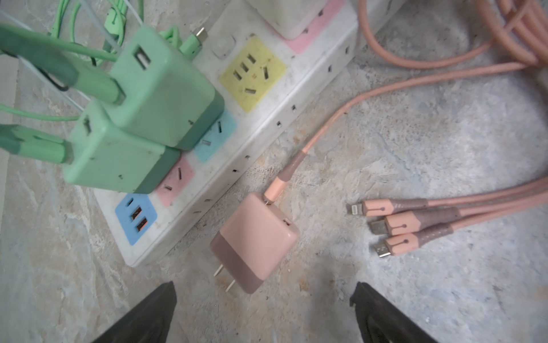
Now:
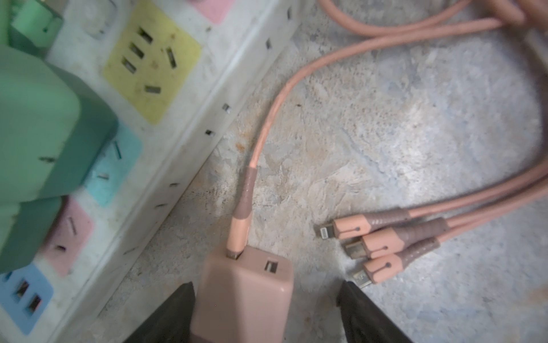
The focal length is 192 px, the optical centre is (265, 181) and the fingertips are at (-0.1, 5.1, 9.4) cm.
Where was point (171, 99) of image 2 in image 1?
[261, 98]
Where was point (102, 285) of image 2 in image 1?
[185, 221]
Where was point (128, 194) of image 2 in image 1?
[221, 156]
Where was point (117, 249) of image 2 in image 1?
[204, 193]
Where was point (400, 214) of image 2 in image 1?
[420, 202]
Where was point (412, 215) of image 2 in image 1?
[430, 203]
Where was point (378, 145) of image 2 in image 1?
[406, 148]
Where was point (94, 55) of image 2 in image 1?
[216, 68]
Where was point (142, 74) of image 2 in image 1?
[245, 81]
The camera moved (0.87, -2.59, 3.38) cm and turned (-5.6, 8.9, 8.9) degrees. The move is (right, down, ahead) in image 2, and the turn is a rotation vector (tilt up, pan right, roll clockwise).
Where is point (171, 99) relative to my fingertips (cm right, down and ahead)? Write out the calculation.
In image 1: (261, 98)
Lens distortion: small
Corrected for the turn = (261, 98) rotated by (5.6, -8.9, -8.9) degrees = (215, 77)
Shift in x = 215 − 171 = 44 px
Pixels from centre = 215 − 265 = -50 px
Depth = (focal length × move right − pixels from centre × move ahead) / shift = (192 × 0.87 − (-50) × 3.38) / 44 = (167.04 − (-169)) / 44 = 336.04 / 44 = 7.6 cm
Right of the camera ≈ -3.7 cm
Down from the camera ≈ -3.0 cm
From the fingertips = (right, down, depth) − fingertips = (-3.7, -3.0, 7.6) − (-0.1, 5.1, 9.4) = (-3.6, -8.1, -1.8) cm
Would closing now pinch that exact spot? no
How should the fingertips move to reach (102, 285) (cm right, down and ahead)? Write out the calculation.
In image 1: (185, 221)
Lens distortion: small
Corrected for the turn = (185, 221) rotated by (5.6, -8.9, -8.9) degrees = (156, 219)
Shift in y = 219 − 285 = -66 px
Pixels from centre = 219 − 181 = 38 px
Depth = (focal length × move down − pixels from centre × move ahead) / shift = (192 × (-2.59) − 38 × 3.38) / (-66) = (-497.28 − 128.44) / (-66) = -625.72 / (-66) = 9.5 cm
Right of the camera ≈ -8.1 cm
Down from the camera ≈ 4.8 cm
From the fingertips = (right, down, depth) − fingertips = (-8.1, 4.8, 9.5) − (-0.1, 5.1, 9.4) = (-8.0, -0.3, 0.1) cm
Would closing now pinch that exact spot? no
